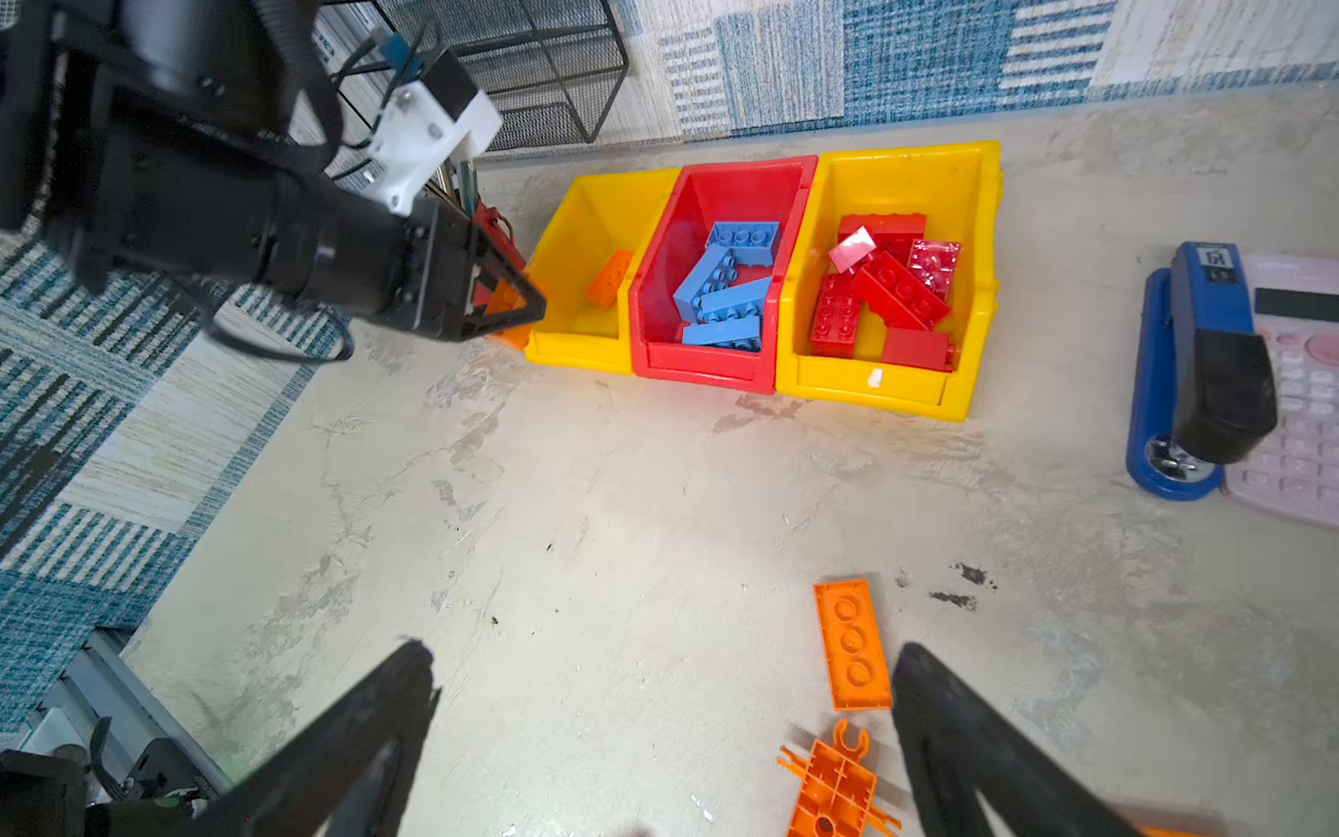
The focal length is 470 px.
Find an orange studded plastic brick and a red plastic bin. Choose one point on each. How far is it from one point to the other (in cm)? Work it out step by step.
Orange studded plastic brick: at (858, 669), depth ≈ 26.8 cm
Red plastic bin: at (722, 190), depth ≈ 42.2 cm
Difference across the image ≈ 32.8 cm
Depth difference = 42.2 − 26.8 = 15.4 cm
Straight-line distance = √(difference across the image² + depth difference²) = √(32.8² + 15.4²) = 36.2 cm
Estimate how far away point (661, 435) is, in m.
0.40
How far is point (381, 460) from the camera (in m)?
0.50
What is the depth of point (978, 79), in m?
0.45
